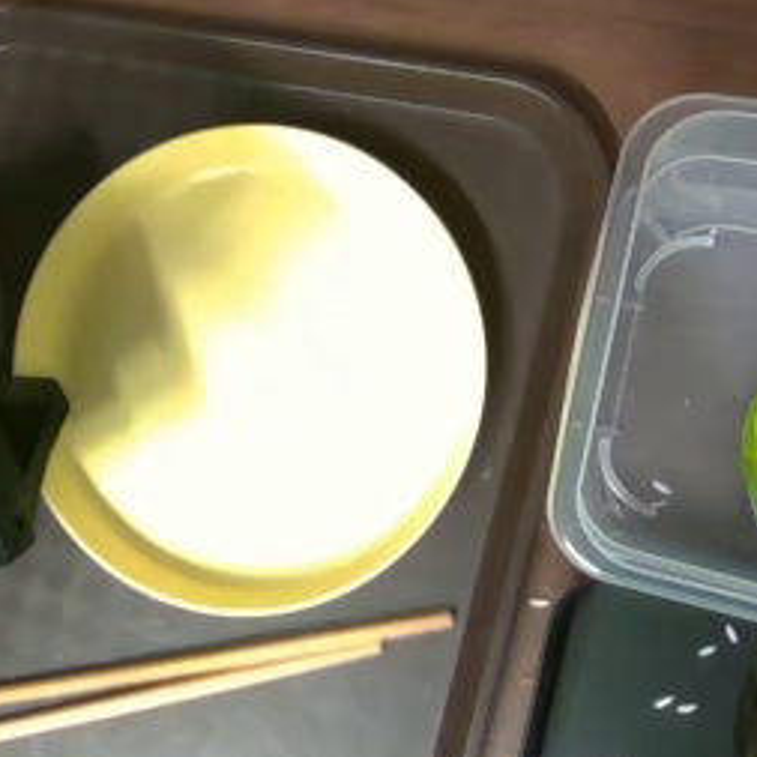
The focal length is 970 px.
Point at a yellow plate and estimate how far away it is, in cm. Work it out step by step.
Pixel: (249, 309)
Opposite edges: (199, 132), (309, 601)
Span in the image = sqrt((309 - 199)**2 + (601 - 132)**2) = 482 px
Real span ~ 19.2 cm
Distance = focal length * real span / span in the image = 970 * 19.2 / 482 = 38.6 cm
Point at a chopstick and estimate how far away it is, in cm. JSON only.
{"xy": [237, 656], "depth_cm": 38.0}
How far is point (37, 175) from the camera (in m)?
0.42
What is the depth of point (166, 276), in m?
0.40
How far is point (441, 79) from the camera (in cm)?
37.9
